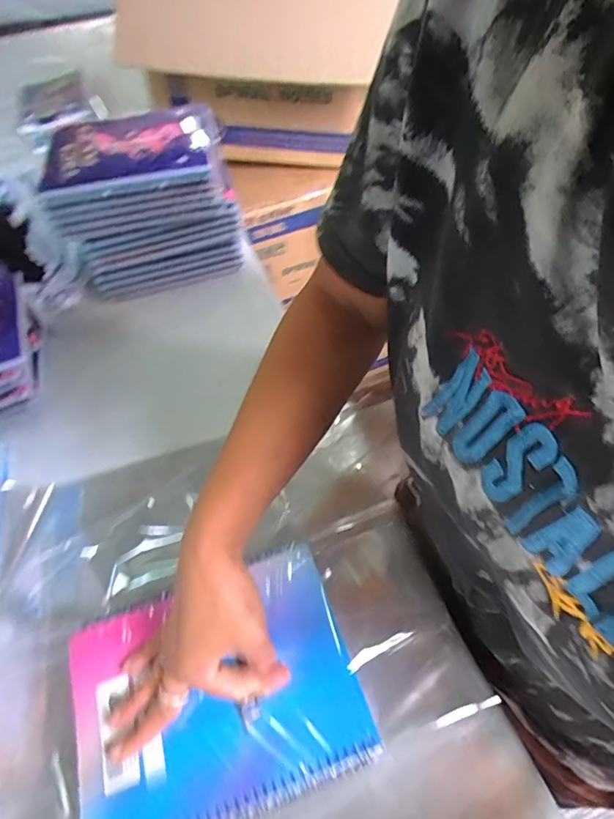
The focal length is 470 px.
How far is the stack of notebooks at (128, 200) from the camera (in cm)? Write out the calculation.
Edges: (46, 216), (226, 168)
Actual size ≈ 25.0 cm
Apparent size = √((226 − 46)² + (216 − 168)²) = 186 px
Distance = focal length × actual size / apparent size = 470 × 25.0 / 186 = 63.2 cm
